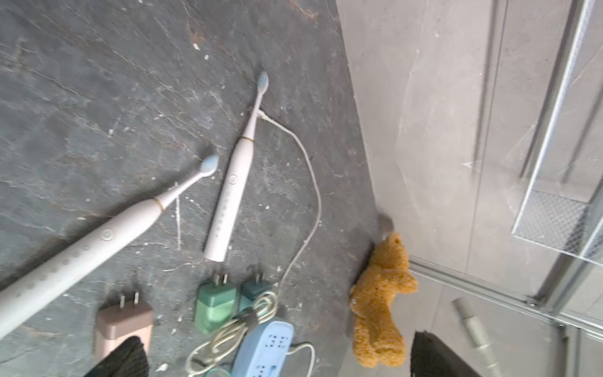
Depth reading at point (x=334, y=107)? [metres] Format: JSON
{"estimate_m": 0.523}
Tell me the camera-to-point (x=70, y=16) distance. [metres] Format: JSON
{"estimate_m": 0.195}
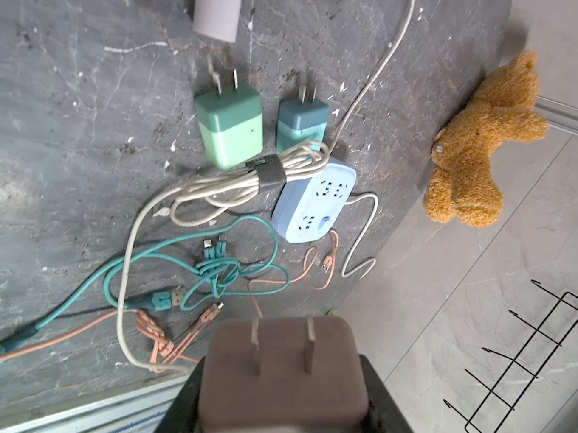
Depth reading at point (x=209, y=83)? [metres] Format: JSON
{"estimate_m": 0.192}
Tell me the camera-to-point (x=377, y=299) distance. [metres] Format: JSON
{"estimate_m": 0.768}
